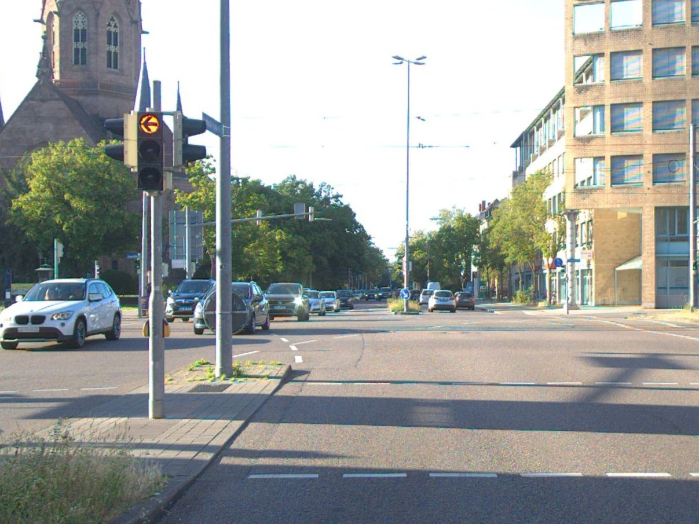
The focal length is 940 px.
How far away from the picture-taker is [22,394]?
1348 centimetres

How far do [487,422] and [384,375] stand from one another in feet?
15.6

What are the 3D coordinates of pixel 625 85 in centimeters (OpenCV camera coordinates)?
(1941, -1187, 6471)

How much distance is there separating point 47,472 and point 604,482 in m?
3.94

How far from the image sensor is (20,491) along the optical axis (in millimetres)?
5751

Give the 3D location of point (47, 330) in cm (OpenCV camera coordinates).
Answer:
(-680, 148, 2183)

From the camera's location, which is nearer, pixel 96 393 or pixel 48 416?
pixel 48 416

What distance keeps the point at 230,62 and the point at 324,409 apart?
19.1ft

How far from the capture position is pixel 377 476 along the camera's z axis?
732cm

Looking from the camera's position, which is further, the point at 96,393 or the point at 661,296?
the point at 661,296

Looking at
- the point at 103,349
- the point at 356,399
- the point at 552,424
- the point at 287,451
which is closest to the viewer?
the point at 287,451

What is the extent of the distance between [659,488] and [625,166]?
2404 inches

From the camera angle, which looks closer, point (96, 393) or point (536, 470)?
point (536, 470)

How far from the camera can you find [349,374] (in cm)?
1477

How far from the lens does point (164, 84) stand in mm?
10529

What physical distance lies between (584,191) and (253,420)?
5875 centimetres

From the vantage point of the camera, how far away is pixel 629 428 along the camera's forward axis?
933 centimetres

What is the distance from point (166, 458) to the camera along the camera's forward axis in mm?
7888

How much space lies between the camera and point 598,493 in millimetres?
6631

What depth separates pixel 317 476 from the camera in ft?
23.9

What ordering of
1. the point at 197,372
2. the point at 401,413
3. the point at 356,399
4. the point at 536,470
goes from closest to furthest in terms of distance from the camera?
the point at 536,470, the point at 401,413, the point at 356,399, the point at 197,372

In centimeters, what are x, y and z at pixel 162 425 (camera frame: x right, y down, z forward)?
(-193, 162, 986)

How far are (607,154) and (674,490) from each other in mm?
61111
